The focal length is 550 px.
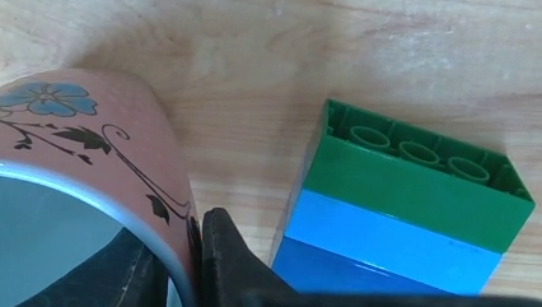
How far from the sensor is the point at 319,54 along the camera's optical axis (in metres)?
0.185

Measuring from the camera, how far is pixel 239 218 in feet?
0.708

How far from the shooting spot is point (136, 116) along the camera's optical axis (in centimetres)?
14.9

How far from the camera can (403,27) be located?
0.178 metres

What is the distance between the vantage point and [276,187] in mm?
208

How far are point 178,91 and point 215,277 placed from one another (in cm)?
11.6

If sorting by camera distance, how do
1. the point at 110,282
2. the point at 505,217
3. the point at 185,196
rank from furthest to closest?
1. the point at 505,217
2. the point at 185,196
3. the point at 110,282

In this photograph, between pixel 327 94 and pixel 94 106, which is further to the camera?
pixel 327 94

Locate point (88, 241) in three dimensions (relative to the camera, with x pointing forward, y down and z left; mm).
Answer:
(164, 27, 57)

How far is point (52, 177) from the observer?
0.094 meters

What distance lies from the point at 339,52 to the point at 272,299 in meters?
0.156

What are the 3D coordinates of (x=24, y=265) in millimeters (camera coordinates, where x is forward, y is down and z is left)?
(152, 33, 72)

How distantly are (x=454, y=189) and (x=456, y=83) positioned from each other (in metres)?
0.038

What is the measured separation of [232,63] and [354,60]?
0.041 metres

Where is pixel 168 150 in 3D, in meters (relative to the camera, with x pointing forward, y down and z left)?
(0.148, -0.001, 0.028)

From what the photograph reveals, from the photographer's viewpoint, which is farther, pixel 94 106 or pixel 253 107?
pixel 253 107

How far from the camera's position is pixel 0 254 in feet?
0.482

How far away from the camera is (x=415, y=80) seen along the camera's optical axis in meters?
0.185

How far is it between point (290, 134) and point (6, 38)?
0.112 m

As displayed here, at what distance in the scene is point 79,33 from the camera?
19.0 centimetres

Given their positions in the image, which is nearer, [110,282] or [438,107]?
[110,282]

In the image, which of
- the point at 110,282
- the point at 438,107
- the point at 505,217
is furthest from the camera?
the point at 438,107

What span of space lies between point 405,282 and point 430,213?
26mm
